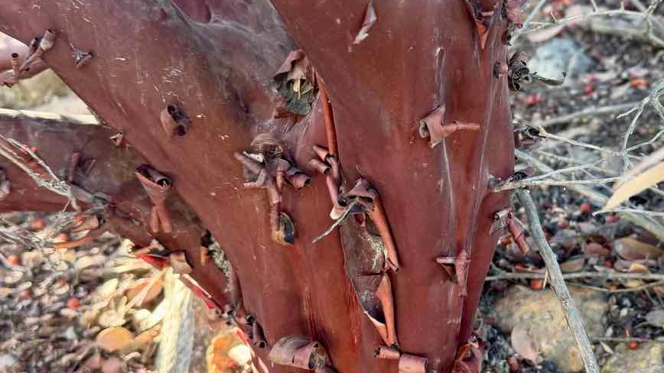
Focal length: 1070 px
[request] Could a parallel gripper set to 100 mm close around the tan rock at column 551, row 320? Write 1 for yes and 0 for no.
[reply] 1
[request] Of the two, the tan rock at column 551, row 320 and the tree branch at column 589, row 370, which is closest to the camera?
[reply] The tree branch
